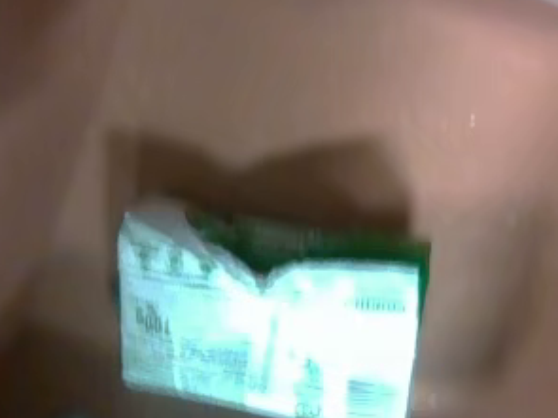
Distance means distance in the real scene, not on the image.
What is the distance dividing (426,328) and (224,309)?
6.7cm

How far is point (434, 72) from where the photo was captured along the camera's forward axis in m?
0.176

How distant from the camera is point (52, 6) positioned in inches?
5.95

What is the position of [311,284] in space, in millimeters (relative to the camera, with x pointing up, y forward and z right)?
(-20, 162, 9)

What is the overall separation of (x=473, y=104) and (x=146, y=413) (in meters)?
0.151

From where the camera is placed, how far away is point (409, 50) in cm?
17.6

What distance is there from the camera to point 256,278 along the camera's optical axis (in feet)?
0.546

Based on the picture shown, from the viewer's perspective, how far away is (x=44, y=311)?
215mm

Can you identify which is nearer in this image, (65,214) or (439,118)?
(439,118)

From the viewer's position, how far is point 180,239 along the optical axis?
170 millimetres

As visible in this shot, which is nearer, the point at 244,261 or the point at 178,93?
the point at 244,261

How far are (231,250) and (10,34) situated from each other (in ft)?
0.247

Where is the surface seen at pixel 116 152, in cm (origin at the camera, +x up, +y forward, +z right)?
(1.8, 19.9, -5.1)

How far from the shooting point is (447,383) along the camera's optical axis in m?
0.196

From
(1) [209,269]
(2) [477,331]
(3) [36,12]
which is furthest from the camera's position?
(2) [477,331]

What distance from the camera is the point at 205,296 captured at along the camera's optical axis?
0.555ft

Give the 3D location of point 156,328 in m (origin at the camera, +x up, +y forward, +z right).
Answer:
(-0.034, 0.176, -0.034)

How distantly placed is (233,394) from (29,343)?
0.085m

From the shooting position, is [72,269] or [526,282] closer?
[526,282]

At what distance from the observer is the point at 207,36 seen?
0.186 meters

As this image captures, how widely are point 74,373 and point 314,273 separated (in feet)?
0.353

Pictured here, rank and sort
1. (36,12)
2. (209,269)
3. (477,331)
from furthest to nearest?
(477,331) > (209,269) > (36,12)
